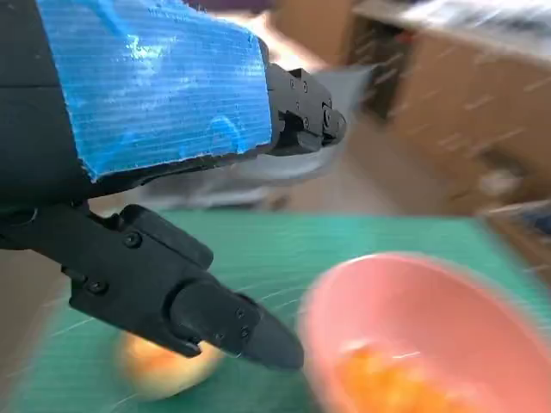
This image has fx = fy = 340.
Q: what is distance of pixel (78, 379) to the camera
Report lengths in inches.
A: 11.1
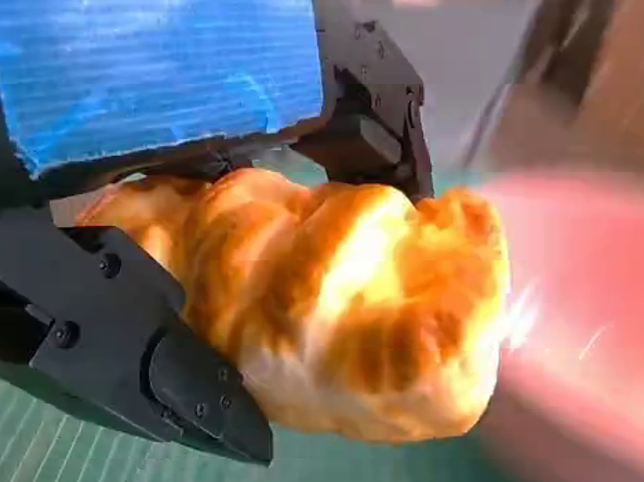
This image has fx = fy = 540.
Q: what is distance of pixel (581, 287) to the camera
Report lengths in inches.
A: 12.8
